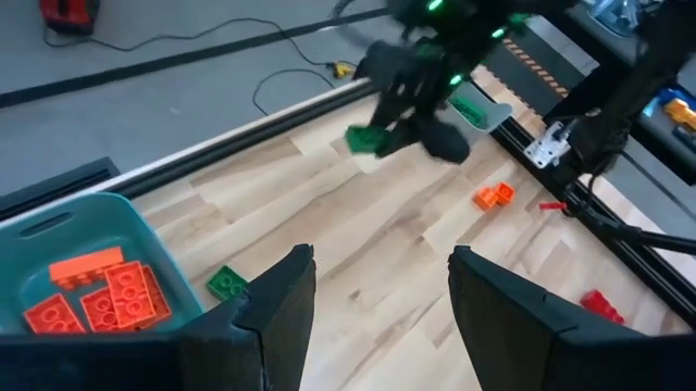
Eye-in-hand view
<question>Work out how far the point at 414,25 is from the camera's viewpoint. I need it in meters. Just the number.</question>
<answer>0.350</answer>
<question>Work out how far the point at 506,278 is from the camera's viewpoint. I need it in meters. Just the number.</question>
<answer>0.081</answer>
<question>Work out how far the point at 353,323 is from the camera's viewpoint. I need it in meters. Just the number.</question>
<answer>0.464</answer>
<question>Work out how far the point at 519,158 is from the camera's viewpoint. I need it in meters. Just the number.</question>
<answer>0.735</answer>
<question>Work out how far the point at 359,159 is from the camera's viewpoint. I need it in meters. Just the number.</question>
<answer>0.609</answer>
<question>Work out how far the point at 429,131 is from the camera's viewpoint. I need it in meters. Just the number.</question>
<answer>0.364</answer>
